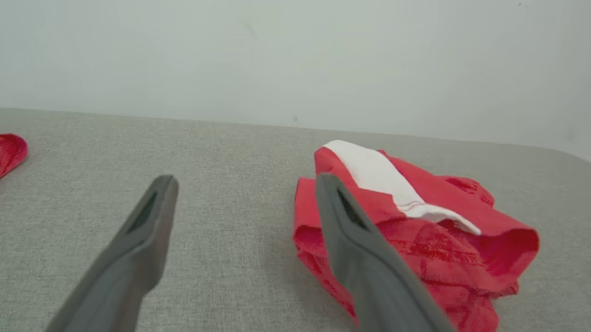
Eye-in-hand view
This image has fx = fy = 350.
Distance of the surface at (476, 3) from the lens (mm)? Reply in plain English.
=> The surface at (476, 3) has a depth from the camera of 704 millimeters.
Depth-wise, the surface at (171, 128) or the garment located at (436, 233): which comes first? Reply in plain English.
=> In the comparison between the surface at (171, 128) and the garment located at (436, 233), the closer to the camera is the garment located at (436, 233).
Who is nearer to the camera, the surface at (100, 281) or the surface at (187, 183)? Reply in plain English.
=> Of the surface at (100, 281) and the surface at (187, 183), the camera is closer to the surface at (100, 281).
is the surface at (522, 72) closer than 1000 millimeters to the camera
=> yes
